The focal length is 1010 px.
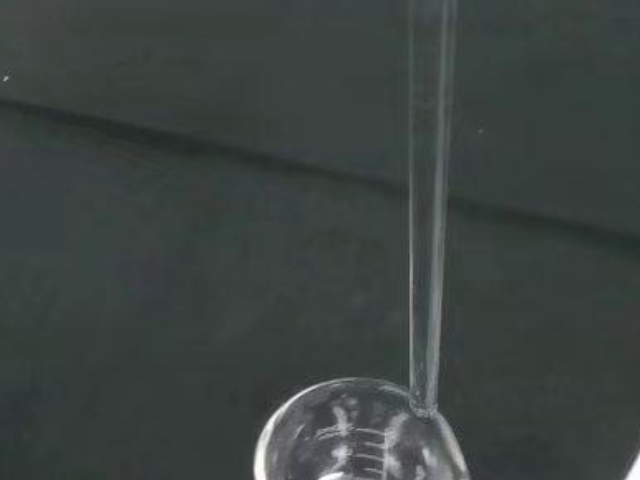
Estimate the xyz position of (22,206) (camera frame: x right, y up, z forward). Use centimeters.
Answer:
(-16.8, 1.9, 56.6)

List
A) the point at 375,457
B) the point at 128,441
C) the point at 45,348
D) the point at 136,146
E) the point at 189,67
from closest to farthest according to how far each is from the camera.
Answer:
1. the point at 375,457
2. the point at 128,441
3. the point at 45,348
4. the point at 136,146
5. the point at 189,67

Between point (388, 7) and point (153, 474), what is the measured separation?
0.388 meters

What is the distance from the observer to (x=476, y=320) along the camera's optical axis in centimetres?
50.8

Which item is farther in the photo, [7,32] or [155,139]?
[7,32]

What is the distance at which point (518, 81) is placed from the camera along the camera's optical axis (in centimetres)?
64.2

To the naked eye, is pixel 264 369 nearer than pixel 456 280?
Yes

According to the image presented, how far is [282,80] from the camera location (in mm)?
645

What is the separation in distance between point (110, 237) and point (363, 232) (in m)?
0.138

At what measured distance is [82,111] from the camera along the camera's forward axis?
62.4 cm

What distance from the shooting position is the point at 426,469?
0.361 meters

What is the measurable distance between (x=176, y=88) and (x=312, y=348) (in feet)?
0.741

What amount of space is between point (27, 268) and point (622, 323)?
1.003 ft

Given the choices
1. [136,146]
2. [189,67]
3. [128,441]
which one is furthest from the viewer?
[189,67]

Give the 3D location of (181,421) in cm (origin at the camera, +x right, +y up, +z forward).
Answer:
(-6.4, -8.4, 46.7)

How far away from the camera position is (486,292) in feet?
1.709

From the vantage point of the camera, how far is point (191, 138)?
1.992ft

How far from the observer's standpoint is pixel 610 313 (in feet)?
1.675

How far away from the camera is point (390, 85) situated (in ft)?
2.104

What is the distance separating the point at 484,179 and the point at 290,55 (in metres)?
0.166

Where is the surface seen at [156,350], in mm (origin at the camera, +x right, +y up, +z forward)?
(-80, -54, 495)

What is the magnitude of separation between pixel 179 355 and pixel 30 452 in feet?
0.271

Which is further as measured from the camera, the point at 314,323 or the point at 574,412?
the point at 314,323
